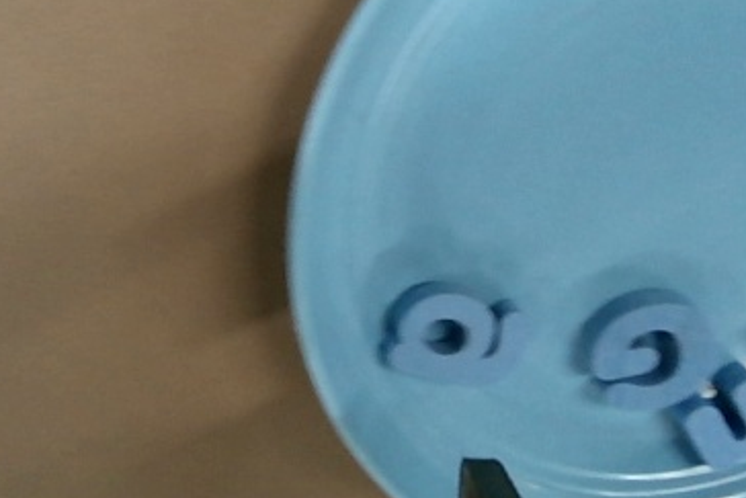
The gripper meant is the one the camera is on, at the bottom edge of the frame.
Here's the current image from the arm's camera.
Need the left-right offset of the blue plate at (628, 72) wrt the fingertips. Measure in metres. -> I'd say 0.093 m to the right.
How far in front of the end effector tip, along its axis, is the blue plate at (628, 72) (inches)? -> About 1.2 in.
